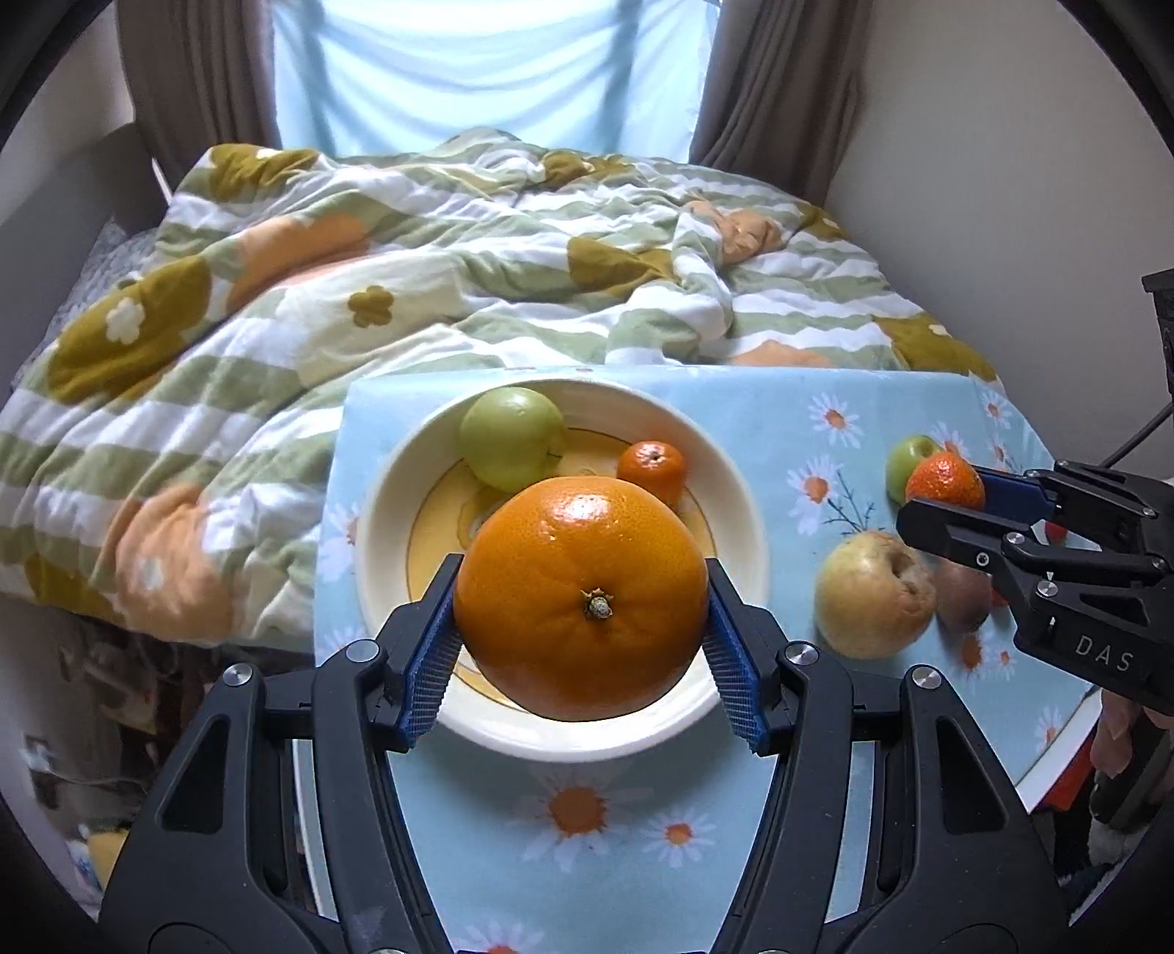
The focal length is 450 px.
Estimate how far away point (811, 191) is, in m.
1.160
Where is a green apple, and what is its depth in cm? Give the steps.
Location: (511, 438)
Edge pixels: (464, 461), (561, 413)
Span in the image = √((561 − 464)² + (461 − 413)²) = 108 px
Actual span ≈ 5.4 cm
Distance = focal length × actual span ÷ span in the image = 450 × 5.4 ÷ 108 = 22.5 cm
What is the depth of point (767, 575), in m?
0.202
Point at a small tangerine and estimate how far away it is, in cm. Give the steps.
Location: (650, 469)
Edge pixels: (625, 450), (685, 484)
Span in the image = √((685 − 625)² + (484 − 450)²) = 69 px
Actual span ≈ 3.6 cm
Distance = focal length × actual span ÷ span in the image = 450 × 3.6 ÷ 69 = 23.5 cm
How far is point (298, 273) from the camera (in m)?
0.568
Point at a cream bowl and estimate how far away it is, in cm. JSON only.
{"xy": [734, 505], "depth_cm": 23.0}
